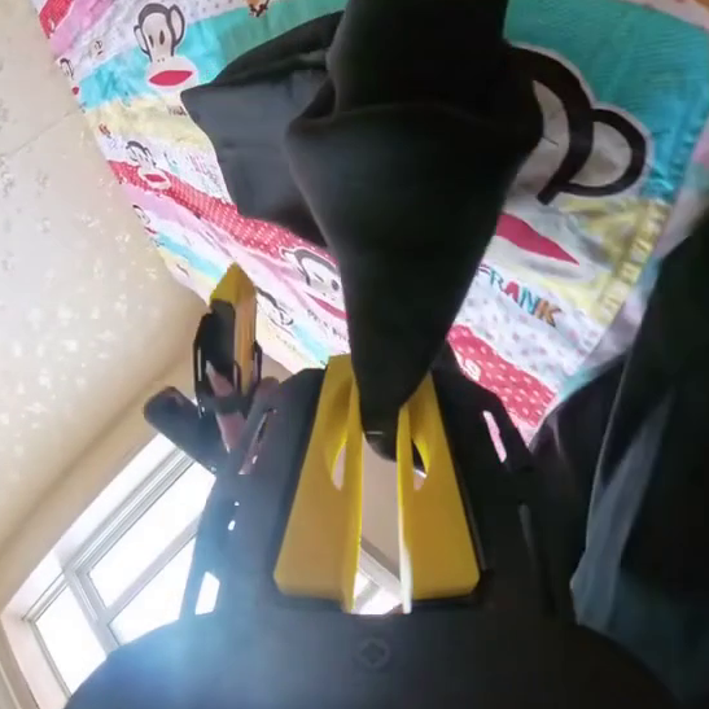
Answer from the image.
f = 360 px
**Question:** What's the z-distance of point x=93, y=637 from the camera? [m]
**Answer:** 1.288 m

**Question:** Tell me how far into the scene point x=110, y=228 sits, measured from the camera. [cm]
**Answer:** 124.9 cm

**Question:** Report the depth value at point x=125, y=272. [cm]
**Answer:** 140.8 cm

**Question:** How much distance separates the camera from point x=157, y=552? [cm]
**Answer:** 154.8 cm

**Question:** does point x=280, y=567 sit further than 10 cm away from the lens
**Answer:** nope

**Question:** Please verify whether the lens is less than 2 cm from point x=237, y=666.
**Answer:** nope

